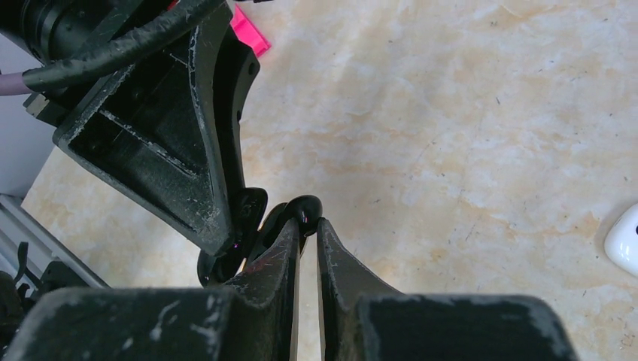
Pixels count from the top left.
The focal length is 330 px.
<question>Would you say the surface at <472, 17> or the surface at <44, 138> is farther from the camera?</question>
<answer>the surface at <44, 138></answer>
<question>Now determine: the surface at <109, 109> or the surface at <441, 239>, which is farther from the camera?</question>
<answer>the surface at <441, 239></answer>
<question>how far away is the surface at <542, 172> from the camera in this shot
No need to be exact. Spell it out.</question>
<answer>twenty-seven centimetres</answer>
<question>How far do you reckon the surface at <44, 138> is from the surface at <310, 180>? No need to be exact. Spell it out.</question>
<answer>fifty-one centimetres</answer>
<question>How far is the surface at <52, 254> from where the picture was taken? No need to be exact. Spell it out.</question>
<answer>forty-five centimetres</answer>
<question>Estimate the camera's range to the surface at <310, 180>. No need to be exact. Spell it out.</question>
<answer>thirty-four centimetres</answer>
